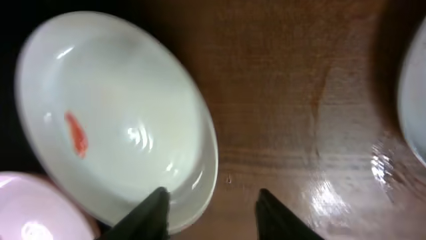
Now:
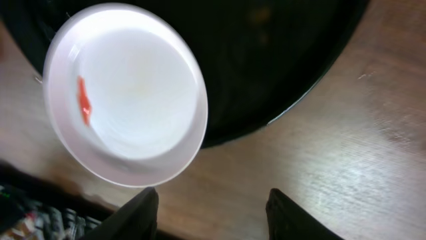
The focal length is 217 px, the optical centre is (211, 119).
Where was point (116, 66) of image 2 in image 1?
[33, 211]
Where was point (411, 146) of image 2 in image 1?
hidden
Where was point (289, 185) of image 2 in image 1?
out of view
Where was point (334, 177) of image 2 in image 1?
out of view
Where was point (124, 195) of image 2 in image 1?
out of view
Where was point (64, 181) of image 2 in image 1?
out of view
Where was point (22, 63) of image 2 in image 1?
out of view
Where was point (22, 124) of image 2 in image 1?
out of view
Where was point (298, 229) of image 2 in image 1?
on the gripper
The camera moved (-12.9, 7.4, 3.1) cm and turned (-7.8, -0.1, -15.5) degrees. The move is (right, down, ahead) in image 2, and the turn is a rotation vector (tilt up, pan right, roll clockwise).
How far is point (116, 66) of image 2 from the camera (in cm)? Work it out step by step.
Same point in image 1: (33, 211)
Lens distortion: small
Corrected for the turn = (33, 211) rotated by (7.8, 0.1, 15.5) degrees = (26, 130)
Disparity in x = 26 - 116 = -90 px
Pixels from centre = 26 - 211 = -185 px
Depth = (focal length × move right - pixels from centre × move ahead) / disparity = (217 × (-12.9) - (-185) × 3.1) / (-90) = (-2799.3 - (-573.5)) / (-90) = -2225.8 / (-90) = 24.7 cm
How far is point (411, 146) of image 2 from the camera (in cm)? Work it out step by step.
Same point in image 1: hidden, so can't triangulate
Estimated depth ≈ 19.9 cm
